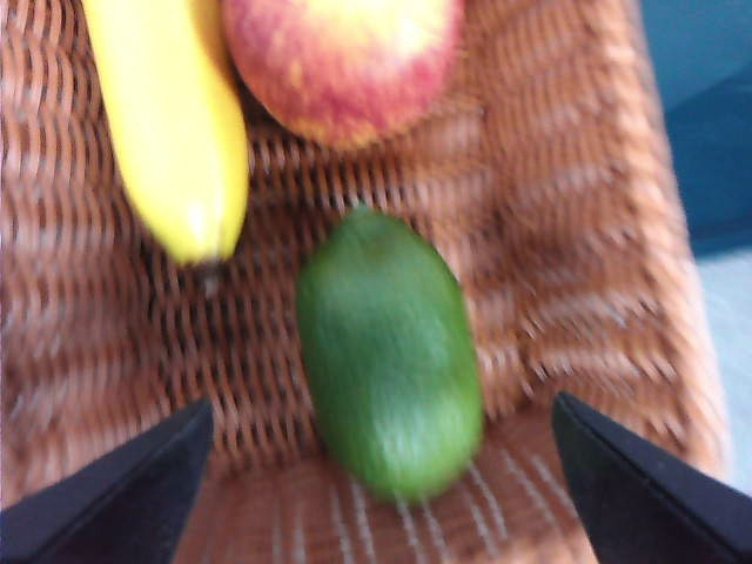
Question: From the middle of the image, which direction, right or left, should a sideways sweep go so that it reaches the border having never met the yellow banana?
A. left
B. right
Answer: B.

Question: If the image were mistakenly rotated a full 360 degrees, which side of centre would the yellow banana land on, left or right?
A. right
B. left
Answer: B.

Question: If the image centre were the origin and the x-axis pointed left, would the brown wicker basket seen at (564, 235)'s x value be negative or positive?
A. negative
B. positive
Answer: A.

